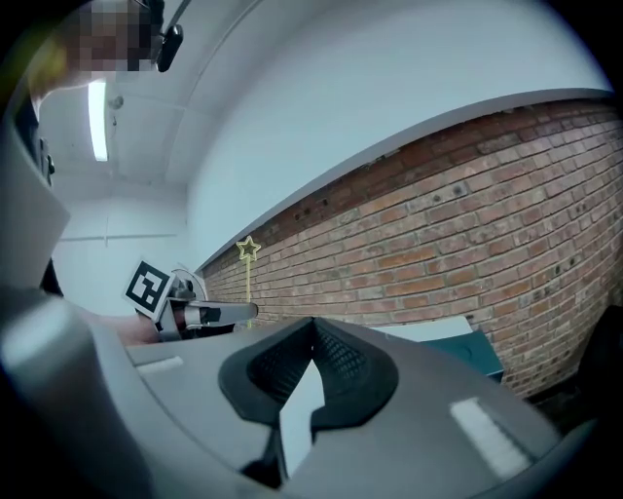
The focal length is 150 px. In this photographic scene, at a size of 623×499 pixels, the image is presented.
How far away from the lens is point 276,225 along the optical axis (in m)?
0.92

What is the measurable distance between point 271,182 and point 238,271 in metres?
0.95

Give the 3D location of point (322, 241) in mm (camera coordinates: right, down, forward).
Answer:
(50, -32, 726)

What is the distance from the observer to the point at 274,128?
669 mm

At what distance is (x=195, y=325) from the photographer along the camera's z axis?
149 mm

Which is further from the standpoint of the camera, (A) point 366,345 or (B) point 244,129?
(B) point 244,129

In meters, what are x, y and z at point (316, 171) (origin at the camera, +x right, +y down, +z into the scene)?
(0.017, -0.308, 0.551)

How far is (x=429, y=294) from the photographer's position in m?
0.45

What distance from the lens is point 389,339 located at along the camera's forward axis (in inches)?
2.74

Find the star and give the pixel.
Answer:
(246, 249)

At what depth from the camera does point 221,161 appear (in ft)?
3.62

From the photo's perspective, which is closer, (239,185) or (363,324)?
(363,324)

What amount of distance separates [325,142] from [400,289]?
65.7 centimetres

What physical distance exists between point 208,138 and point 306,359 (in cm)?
242.5

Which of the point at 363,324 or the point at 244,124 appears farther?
the point at 244,124

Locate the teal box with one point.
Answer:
(478, 350)

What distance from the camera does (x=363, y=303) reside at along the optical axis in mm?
612

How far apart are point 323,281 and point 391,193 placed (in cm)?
51.0

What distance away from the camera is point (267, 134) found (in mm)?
708
